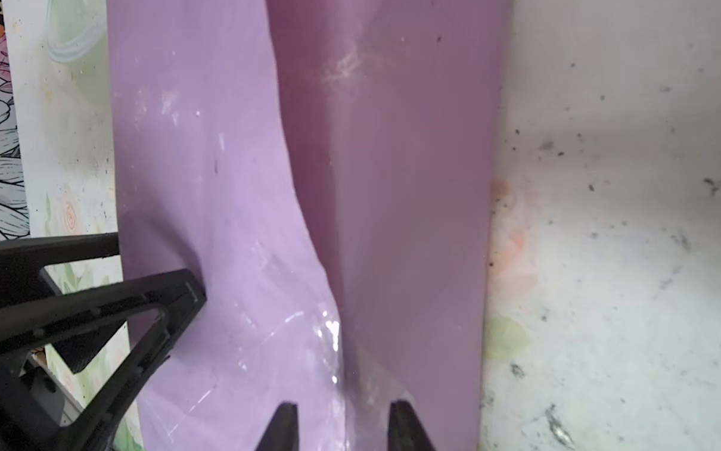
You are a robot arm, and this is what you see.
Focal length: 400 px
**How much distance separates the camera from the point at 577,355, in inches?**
I'd estimate 5.7 in.

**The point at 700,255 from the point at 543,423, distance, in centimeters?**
Close to 7.7 cm.

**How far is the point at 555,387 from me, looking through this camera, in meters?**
It's about 0.152 m away.

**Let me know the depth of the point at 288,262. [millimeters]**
Its depth is about 106 mm.

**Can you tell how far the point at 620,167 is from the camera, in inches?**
I'd estimate 5.0 in.

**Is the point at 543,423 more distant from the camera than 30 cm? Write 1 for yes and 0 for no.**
0

